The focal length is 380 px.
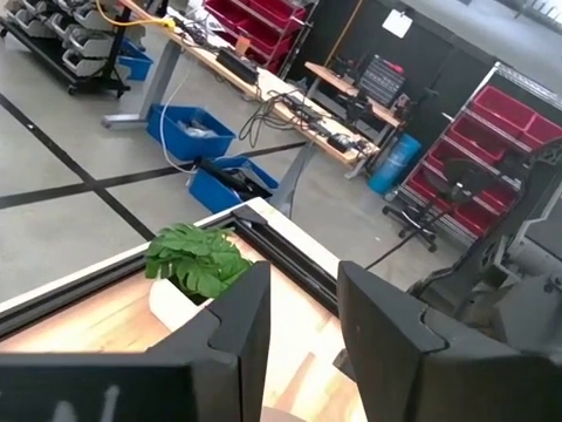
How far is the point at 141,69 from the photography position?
3.320 m

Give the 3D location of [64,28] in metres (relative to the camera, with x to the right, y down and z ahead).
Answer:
(-1.490, -1.254, 2.558)

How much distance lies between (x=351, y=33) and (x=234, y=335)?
16.516 feet

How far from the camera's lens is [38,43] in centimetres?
269.4

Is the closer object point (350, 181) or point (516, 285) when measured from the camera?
point (516, 285)

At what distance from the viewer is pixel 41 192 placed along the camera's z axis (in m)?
1.738

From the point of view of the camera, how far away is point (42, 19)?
260.4 centimetres

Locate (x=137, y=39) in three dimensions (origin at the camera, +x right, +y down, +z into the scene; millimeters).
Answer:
(-1202, -1434, 3130)

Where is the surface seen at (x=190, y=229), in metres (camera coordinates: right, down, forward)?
(-0.104, 0.021, 0.432)

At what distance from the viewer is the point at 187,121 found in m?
2.987

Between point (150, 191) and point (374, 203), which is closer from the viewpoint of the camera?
point (150, 191)

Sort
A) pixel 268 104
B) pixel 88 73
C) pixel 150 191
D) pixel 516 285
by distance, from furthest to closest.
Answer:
pixel 88 73 → pixel 150 191 → pixel 268 104 → pixel 516 285

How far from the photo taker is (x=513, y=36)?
406.9 centimetres

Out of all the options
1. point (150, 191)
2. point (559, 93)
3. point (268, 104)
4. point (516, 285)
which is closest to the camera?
point (516, 285)

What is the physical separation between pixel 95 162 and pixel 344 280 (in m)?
2.360

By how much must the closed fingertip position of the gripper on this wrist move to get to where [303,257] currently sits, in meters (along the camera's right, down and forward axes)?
(0.036, 0.070, 0.625)

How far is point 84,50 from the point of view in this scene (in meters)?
2.529

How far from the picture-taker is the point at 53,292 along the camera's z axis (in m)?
0.414

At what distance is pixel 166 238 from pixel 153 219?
5.592 feet

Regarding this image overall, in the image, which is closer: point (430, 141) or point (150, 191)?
point (150, 191)

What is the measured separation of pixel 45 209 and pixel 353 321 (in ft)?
6.276

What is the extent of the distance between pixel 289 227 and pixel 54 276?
1.089 m

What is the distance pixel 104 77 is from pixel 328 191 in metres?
2.160

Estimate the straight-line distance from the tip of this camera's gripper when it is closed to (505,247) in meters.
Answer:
0.333

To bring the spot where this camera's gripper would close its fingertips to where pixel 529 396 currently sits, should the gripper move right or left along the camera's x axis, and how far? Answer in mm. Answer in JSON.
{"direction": "right", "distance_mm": 18}

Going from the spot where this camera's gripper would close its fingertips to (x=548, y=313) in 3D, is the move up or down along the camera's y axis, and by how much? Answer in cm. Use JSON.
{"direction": "down", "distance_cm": 5.1}

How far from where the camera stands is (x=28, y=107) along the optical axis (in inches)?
88.63
